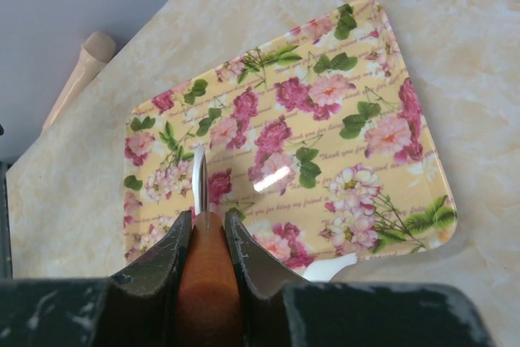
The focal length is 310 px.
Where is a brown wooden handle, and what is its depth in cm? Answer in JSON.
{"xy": [207, 314], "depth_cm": 6.6}
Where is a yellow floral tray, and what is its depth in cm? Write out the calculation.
Position in the image: (303, 115)
Endpoints: (124, 219), (422, 115)
Apparent size = √((422 − 124)² + (219 − 115)²) = 316 px
Real size ≈ 29.7 cm
Distance = focal length × real size / apparent size = 310 × 29.7 / 316 = 29.1 cm
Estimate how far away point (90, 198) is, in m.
0.42
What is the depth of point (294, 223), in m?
0.26
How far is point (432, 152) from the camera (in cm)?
21.1
